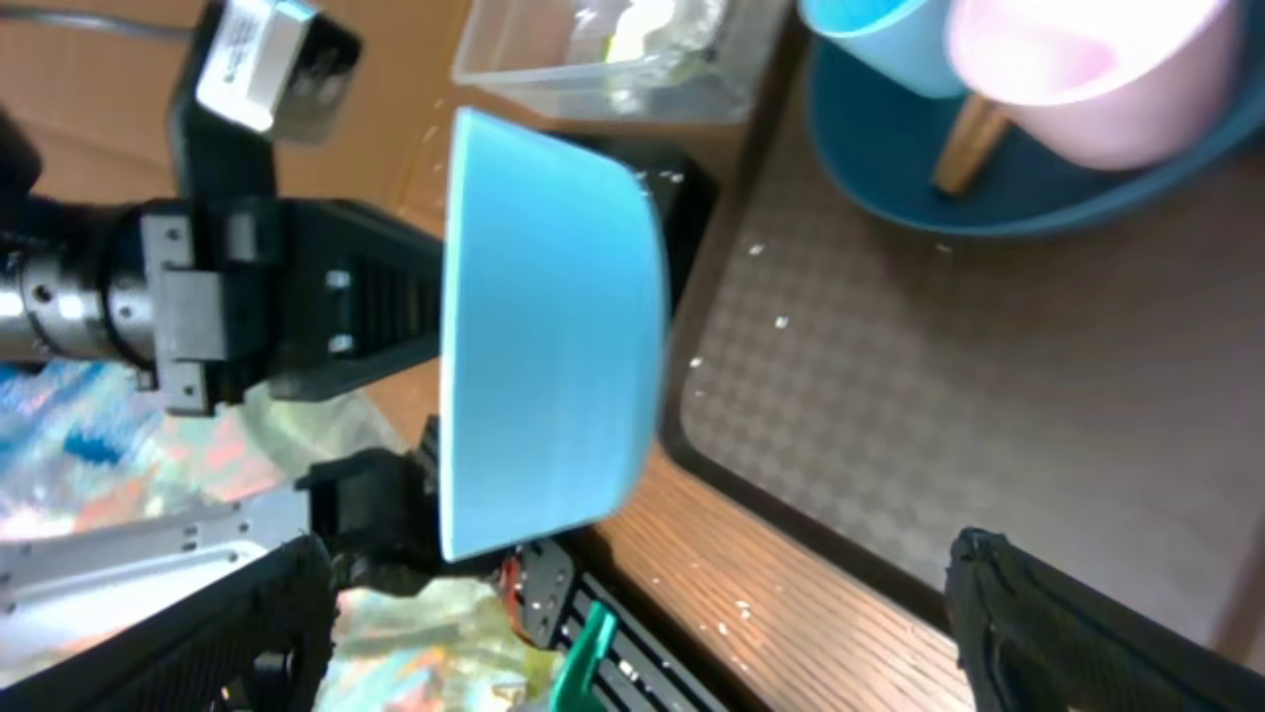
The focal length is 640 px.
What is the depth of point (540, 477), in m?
0.141
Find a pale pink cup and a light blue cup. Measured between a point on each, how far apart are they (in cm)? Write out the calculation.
Pale pink cup: at (1153, 76), depth: about 19.1 cm
Light blue cup: at (556, 264), depth: about 13.6 cm
Difference across the image: about 18.5 cm
Depth difference = 19.1 - 13.6 = 5.5 cm
Total distance = sqrt(difference across the image^2 + depth difference^2) = sqrt(18.5^2 + 5.5^2) = 19.3 cm
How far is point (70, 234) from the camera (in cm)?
21.1
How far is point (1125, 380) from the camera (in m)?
0.245
